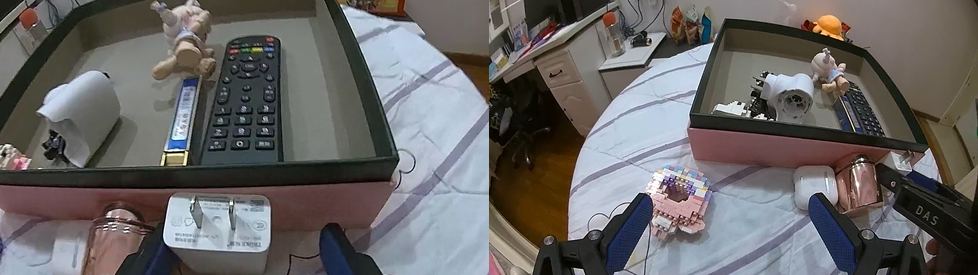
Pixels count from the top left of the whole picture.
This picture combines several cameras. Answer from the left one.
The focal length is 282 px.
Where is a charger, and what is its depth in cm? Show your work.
Location: (217, 241)
Opposite edges: (163, 232), (271, 235)
Span in pixels = √((271 - 163)² + (235 - 232)²) = 108 px
Physical span ≈ 4.0 cm
Depth = focal length · physical span / span in pixels = 282 · 4.0 / 108 = 10.4 cm
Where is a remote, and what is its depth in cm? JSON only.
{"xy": [248, 100], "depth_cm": 17.2}
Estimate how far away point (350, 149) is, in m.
0.157
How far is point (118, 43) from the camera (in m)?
0.281
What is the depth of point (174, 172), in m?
0.104
